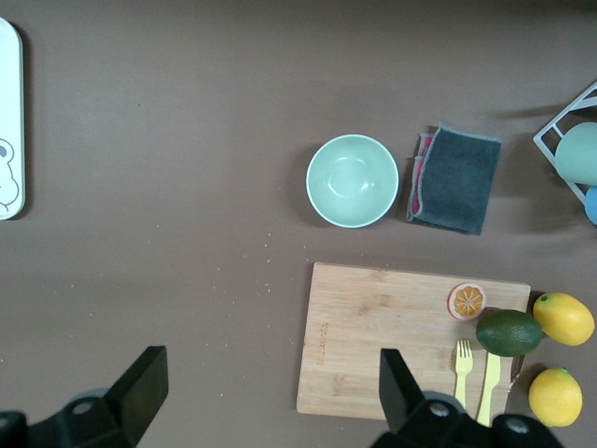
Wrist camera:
The wooden cutting board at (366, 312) lies ahead of the gripper tips, along the gripper axis, by 36cm.
Aligning the fingers with the green bowl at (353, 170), as seen in the wrist camera, takes a vertical move of 10cm up.
Relative to the gripper, the wooden cutting board is on the right.
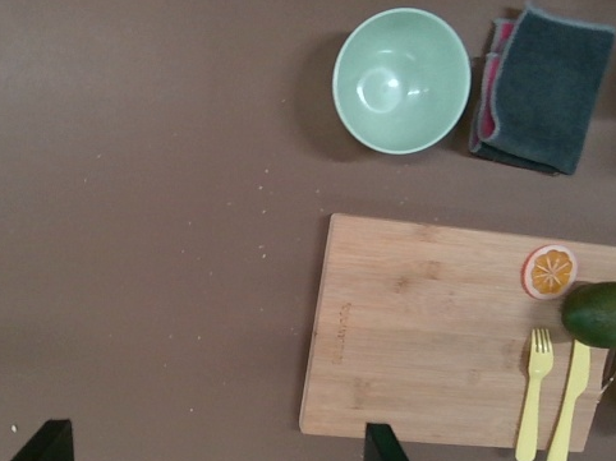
The wooden cutting board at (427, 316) lies ahead of the gripper tips, along the gripper axis, by 34cm.
Aligning the fingers with the green bowl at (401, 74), as seen in the wrist camera, takes a vertical move of 19cm up.
Relative to the gripper, the green bowl is on the right.
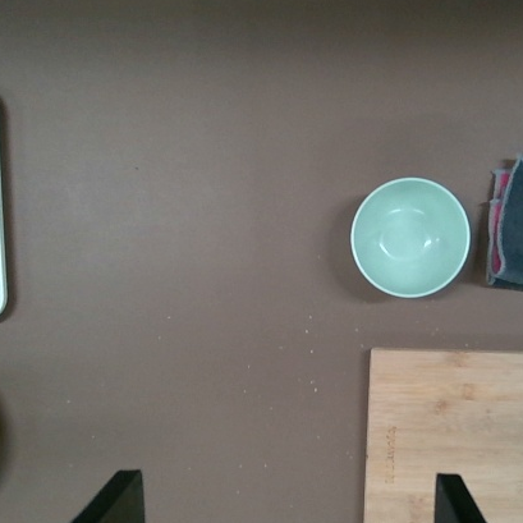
The wooden cutting board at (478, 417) lies ahead of the gripper tips, along the gripper axis, by 38cm.
Aligning the fingers with the green bowl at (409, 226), as seen in the wrist camera, takes a vertical move of 10cm up.
Relative to the gripper, the wooden cutting board is on the right.
